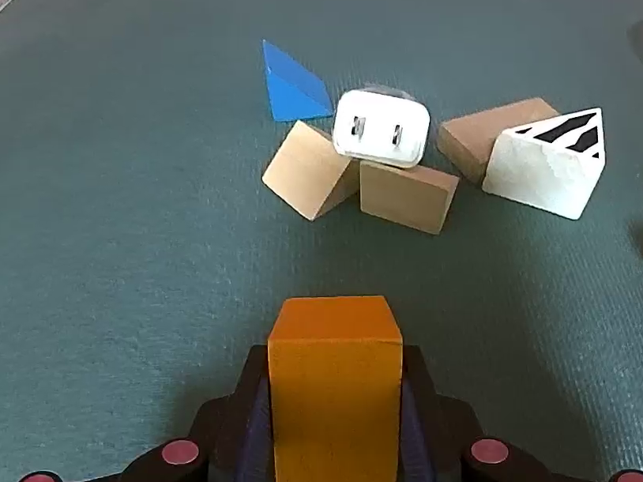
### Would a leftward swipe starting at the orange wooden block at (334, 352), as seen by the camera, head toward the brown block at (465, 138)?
no

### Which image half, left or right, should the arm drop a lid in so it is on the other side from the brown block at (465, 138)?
left

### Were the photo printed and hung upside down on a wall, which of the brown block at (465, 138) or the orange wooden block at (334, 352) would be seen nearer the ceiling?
the orange wooden block

